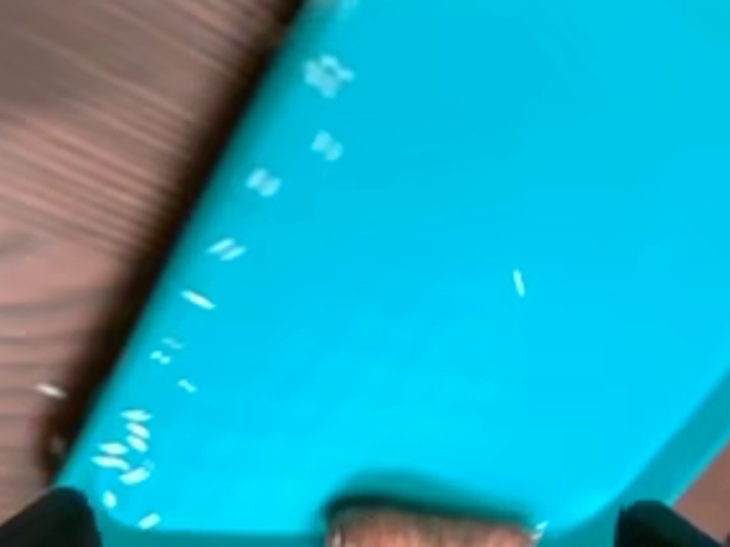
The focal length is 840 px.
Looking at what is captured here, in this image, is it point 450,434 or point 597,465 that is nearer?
point 450,434

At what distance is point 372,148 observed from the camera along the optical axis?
8.24 inches

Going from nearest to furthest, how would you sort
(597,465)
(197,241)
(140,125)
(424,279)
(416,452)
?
1. (140,125)
2. (197,241)
3. (424,279)
4. (416,452)
5. (597,465)

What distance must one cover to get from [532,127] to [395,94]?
0.048 meters

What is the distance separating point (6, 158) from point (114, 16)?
0.037 meters

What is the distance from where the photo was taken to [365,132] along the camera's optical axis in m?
0.205

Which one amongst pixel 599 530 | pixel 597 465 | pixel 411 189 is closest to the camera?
pixel 411 189

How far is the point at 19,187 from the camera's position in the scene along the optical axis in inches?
6.93

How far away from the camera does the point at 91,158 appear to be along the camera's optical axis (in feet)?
0.589

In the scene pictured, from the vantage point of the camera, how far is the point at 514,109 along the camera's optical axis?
0.729 feet

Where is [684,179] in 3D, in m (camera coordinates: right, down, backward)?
(0.105, -0.031, -0.274)

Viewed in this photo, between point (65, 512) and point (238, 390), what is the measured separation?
0.155m

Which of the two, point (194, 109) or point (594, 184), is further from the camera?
point (594, 184)

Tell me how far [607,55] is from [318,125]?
85 millimetres

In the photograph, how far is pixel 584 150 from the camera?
9.62 inches

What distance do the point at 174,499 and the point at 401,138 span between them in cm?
13.2

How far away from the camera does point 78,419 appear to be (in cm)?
22.3

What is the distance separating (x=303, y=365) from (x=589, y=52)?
11.9 cm

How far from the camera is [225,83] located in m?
0.183

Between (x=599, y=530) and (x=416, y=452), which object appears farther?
(x=599, y=530)

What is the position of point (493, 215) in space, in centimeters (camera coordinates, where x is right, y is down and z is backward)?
(3.7, -1.7, -24.4)

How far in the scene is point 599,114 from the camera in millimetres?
238

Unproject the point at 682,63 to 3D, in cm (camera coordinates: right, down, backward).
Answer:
(9.2, -6.1, -24.0)
